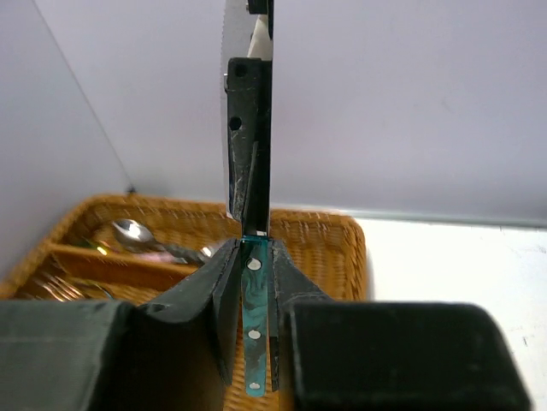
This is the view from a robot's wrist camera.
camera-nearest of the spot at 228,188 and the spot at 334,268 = The spot at 228,188
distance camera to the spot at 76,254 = 411 mm
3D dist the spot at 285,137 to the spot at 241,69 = 368 mm
